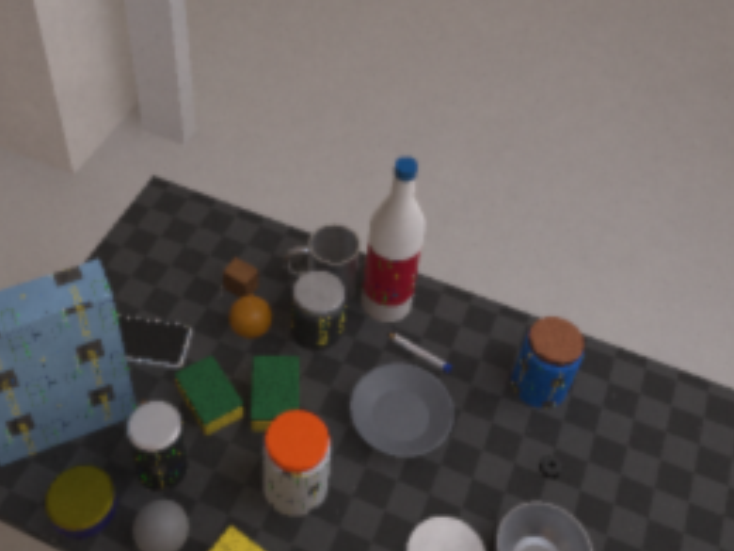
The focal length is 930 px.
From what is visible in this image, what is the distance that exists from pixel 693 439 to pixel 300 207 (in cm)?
140.2

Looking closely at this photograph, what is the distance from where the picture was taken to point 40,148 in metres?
2.491

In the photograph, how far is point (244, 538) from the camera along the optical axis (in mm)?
1159

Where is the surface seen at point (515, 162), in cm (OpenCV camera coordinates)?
(42.7, -32.9, 268.2)

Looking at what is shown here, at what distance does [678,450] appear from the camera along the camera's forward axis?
4.329 ft

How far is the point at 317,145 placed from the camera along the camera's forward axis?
2666 millimetres

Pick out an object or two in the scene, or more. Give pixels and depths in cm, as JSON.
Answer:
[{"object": "jar", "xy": [317, 312], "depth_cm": 128.8}, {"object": "plate", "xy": [402, 411], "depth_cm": 131.7}, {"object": "sponge", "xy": [210, 394], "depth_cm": 127.4}]

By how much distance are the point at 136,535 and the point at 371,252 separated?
475 millimetres

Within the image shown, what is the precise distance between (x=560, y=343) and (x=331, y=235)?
0.369m

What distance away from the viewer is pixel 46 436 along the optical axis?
1.222m

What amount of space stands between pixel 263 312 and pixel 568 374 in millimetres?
429

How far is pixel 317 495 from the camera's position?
46.96 inches

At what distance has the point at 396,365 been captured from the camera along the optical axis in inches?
52.69

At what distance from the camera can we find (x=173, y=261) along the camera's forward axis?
144.6 cm

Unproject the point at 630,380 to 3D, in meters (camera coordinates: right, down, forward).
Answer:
(0.379, 0.147, 1.382)
